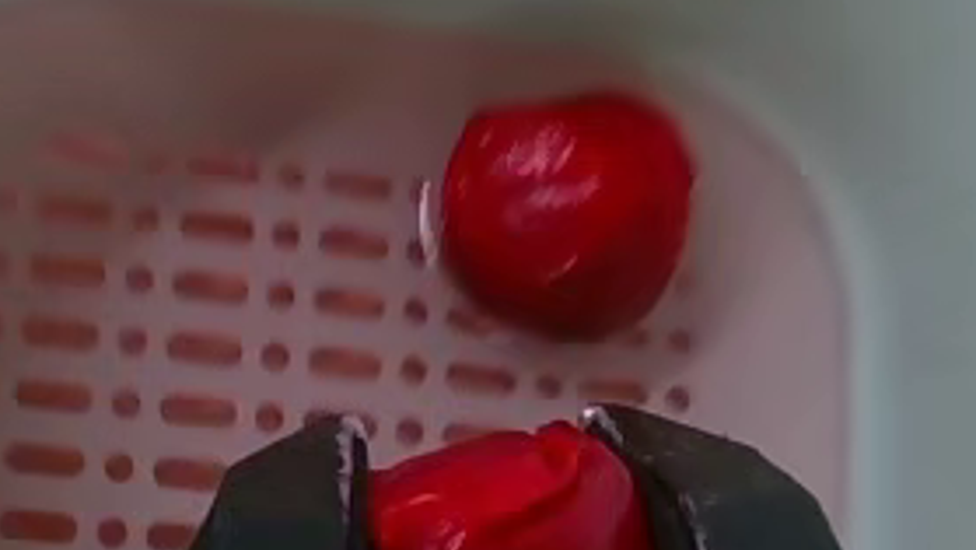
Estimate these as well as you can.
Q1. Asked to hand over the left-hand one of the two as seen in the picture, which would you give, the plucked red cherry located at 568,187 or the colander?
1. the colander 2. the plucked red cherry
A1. 1. the colander

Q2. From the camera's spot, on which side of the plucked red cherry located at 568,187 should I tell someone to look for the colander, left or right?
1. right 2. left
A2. 2. left

